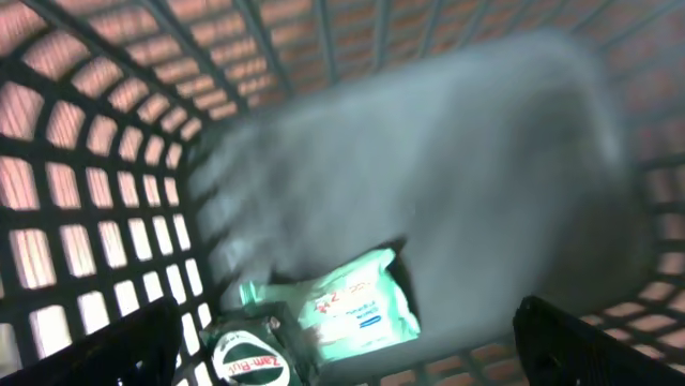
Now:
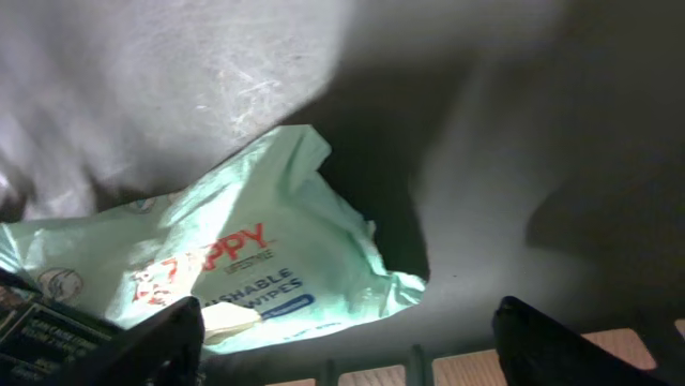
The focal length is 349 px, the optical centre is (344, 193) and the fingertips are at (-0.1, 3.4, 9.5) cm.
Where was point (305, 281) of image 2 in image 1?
[379, 308]
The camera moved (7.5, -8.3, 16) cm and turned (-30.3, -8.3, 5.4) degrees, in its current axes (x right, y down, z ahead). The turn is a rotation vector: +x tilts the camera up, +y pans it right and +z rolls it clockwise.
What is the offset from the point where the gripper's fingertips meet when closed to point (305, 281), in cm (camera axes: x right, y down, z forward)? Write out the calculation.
Match in image 1: (379, 308)
Lens distortion: small
Corrected for the turn = (379, 308) rotated by (30.3, 8.3, -5.4) degrees = (433, 113)
Parallax in y = 113 - 281 = -168 px
Pixels from centre = 113 - 193 = -80 px
Depth = (focal length · move down - pixels from centre · move ahead) / parallax = (349 · (-8.3) - (-80) · 16) / (-168) = (-2896.7 - (-1280)) / (-168) = -1616.7 / (-168) = 9.6 cm
Right of the camera = (x - centre x) · depth / focal length = (305 - 344) · 9.6 / 349 = -1.1 cm
Down from the camera = (y - centre y) · depth / focal length = (281 - 193) · 9.6 / 349 = 2.4 cm
From the fingertips = (right, down, depth) - fingertips = (-1.1, 2.4, 9.6) - (-0.1, 3.4, 9.5) = (-1.0, -1.0, 0.1) cm
Would the fingertips close on that exact spot? maybe
